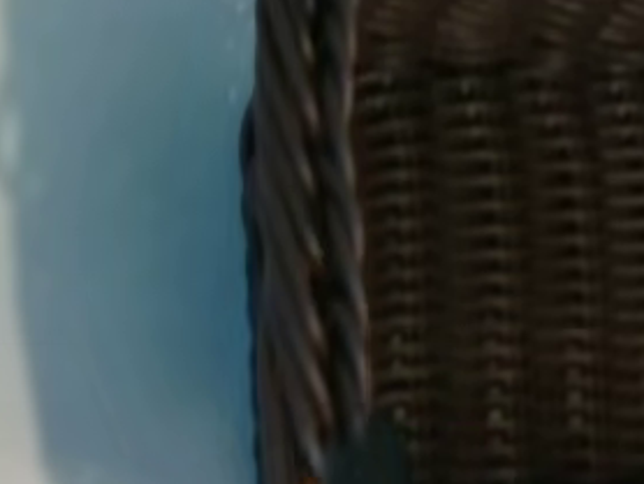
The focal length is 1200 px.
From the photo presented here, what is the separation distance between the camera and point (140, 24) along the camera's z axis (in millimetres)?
435

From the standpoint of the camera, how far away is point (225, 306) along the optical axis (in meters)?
0.448

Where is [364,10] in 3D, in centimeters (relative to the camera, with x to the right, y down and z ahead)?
(1.5, -8.2, 42.0)

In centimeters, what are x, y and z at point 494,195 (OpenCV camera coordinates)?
(6.6, -1.8, 46.4)

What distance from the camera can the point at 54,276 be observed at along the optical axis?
0.421 meters

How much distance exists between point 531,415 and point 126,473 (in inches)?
6.03

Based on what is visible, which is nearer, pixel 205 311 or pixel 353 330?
pixel 353 330

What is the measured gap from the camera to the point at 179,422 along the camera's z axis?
0.440 m

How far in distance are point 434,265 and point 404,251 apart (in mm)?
13

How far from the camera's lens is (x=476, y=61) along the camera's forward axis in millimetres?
455

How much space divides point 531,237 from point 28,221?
19.1 cm

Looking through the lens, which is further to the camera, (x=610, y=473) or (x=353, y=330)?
(x=610, y=473)

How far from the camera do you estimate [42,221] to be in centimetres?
41.9

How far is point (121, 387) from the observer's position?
1.413 feet

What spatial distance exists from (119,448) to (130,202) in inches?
3.41

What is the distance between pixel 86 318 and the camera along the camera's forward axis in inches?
16.75

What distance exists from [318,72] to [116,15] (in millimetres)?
165

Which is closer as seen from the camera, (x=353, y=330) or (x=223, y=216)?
(x=353, y=330)

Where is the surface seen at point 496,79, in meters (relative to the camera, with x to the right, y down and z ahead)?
(0.067, -0.062, 0.460)

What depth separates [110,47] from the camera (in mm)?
430

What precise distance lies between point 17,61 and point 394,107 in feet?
0.460
